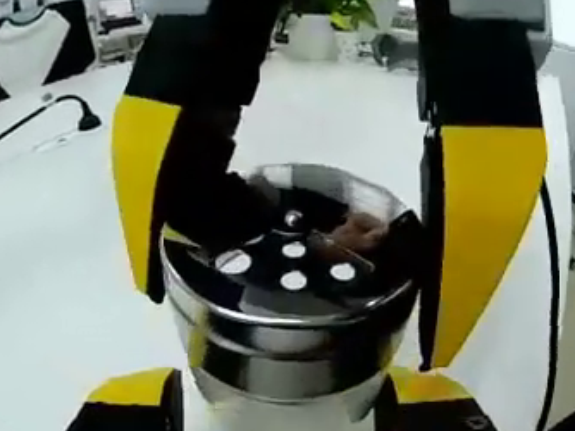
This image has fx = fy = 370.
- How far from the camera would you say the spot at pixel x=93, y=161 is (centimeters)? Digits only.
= 38.4
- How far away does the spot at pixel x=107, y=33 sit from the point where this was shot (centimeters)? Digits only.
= 257.3
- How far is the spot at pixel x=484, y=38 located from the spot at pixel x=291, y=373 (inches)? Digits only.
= 2.9
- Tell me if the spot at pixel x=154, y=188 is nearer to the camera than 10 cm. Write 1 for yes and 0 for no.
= 1
